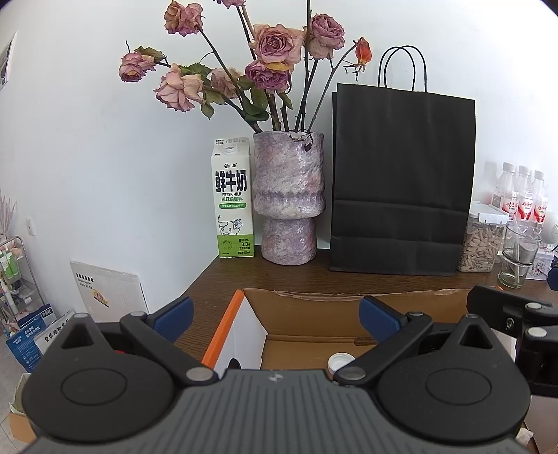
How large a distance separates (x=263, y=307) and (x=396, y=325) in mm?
207

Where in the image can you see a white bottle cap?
(340, 361)

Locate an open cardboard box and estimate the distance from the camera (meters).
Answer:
(314, 315), 0.283 meters

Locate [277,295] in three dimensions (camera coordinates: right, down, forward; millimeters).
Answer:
(0, 68, 280)

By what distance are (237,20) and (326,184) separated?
0.429 m

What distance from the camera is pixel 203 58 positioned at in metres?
0.482

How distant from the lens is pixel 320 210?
46.0cm

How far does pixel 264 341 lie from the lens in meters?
0.289

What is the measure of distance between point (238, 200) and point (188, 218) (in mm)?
212

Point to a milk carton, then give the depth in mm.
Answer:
[232, 198], 485 mm

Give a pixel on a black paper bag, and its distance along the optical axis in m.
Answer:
(401, 182), 0.400 m

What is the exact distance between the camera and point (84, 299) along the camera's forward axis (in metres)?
0.891

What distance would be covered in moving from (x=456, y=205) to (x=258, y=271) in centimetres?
38.1

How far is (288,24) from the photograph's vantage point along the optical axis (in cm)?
42.6

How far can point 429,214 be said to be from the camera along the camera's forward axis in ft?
1.314

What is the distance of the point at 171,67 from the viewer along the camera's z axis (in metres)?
0.305

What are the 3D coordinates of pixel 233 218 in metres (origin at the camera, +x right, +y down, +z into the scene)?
(-0.083, -0.028, 0.498)

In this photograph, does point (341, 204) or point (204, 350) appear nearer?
point (204, 350)

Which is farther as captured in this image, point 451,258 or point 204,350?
point 451,258

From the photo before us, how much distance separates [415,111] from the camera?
360mm

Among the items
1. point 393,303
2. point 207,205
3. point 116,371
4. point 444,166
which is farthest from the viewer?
point 207,205
